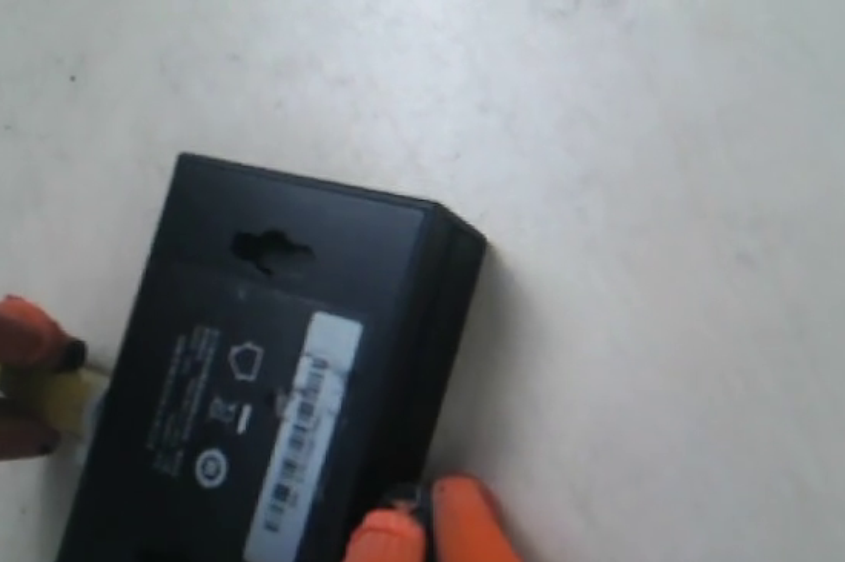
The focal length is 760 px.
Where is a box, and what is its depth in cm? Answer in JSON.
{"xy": [269, 430], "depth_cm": 11.2}
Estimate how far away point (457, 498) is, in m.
0.109
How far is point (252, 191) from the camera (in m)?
0.118
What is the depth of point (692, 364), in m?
0.113
